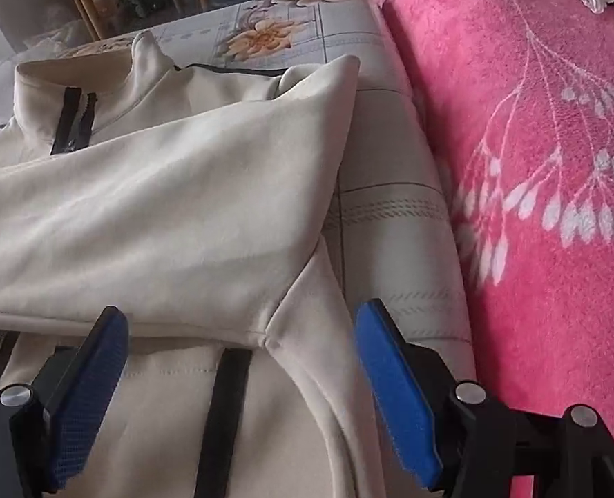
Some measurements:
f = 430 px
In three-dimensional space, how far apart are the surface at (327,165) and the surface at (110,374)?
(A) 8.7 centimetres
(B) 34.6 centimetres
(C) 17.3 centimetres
C
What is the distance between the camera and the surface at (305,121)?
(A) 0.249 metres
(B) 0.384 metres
A
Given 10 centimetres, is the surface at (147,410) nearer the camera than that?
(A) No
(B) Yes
A
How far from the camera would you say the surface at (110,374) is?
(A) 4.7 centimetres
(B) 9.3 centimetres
B
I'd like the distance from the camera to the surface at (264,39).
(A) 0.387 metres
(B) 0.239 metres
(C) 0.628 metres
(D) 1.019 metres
A
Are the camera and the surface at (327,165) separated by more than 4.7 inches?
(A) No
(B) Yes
B
